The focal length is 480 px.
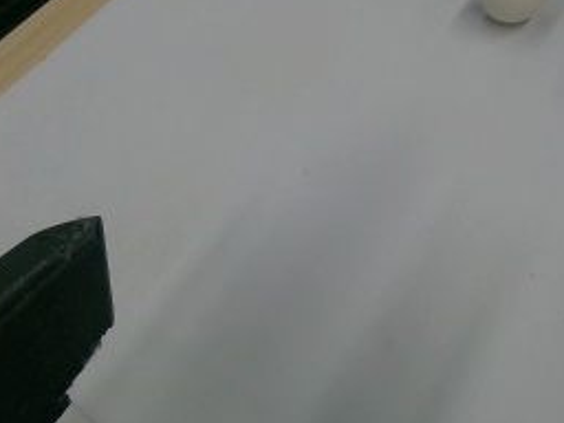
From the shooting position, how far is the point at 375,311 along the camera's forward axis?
22.8 cm

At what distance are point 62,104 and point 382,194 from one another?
9.78 inches

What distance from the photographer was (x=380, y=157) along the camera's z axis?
10.78 inches

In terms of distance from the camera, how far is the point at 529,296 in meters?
0.22

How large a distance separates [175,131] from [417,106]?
0.16m

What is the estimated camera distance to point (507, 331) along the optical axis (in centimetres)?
21.1

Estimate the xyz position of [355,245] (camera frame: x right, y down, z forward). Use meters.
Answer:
(0.039, 0.018, 0.248)

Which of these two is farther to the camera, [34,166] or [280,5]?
[280,5]

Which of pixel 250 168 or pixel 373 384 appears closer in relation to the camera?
pixel 373 384

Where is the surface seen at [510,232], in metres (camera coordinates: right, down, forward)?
(0.114, 0.010, 0.234)

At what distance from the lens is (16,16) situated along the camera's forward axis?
163.4 centimetres

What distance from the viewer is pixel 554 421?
0.19 meters

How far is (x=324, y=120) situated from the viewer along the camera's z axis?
0.30 meters

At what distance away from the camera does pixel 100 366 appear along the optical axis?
9.56 inches

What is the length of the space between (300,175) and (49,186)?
0.17m

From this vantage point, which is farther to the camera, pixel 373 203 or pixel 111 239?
pixel 111 239

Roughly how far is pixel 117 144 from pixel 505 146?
0.798 feet

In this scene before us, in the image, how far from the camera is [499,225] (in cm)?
23.7

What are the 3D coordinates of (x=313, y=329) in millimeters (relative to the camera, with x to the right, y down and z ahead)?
(16, 56, 230)

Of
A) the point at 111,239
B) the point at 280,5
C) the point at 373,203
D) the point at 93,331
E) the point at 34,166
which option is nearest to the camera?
the point at 93,331

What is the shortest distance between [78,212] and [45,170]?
51 mm

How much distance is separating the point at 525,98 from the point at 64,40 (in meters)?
0.35

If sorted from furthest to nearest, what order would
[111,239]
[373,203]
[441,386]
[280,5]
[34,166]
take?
[280,5], [34,166], [111,239], [373,203], [441,386]
